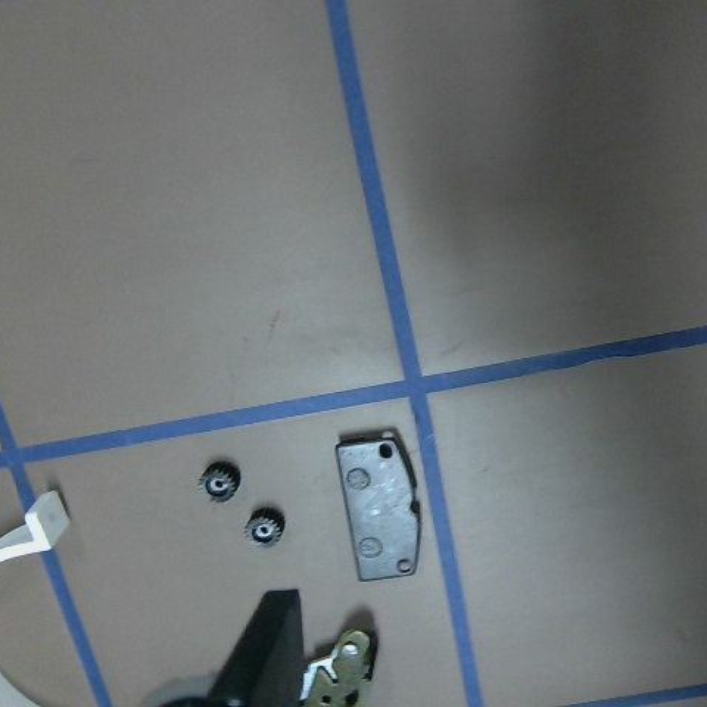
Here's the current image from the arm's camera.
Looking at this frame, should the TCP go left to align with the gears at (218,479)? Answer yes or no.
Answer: Yes
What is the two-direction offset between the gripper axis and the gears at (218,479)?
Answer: Move 15.1 cm left and 4.1 cm down.
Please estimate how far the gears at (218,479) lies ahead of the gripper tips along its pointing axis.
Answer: It's 23.3 cm.
